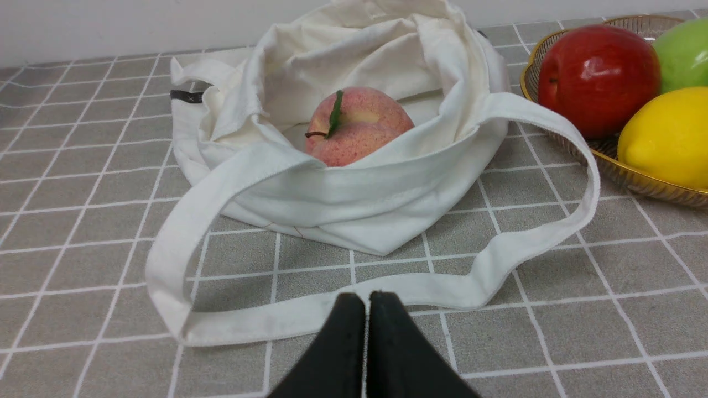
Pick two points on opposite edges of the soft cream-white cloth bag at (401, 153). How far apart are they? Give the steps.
Real size ≈ 19.5 cm
Edge pixels: (191, 187), (574, 127)
Size in pixels = √((574 − 191)² + (187 − 127)²) = 388 px
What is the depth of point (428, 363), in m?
0.084
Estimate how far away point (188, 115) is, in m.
0.433
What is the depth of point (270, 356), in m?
0.265
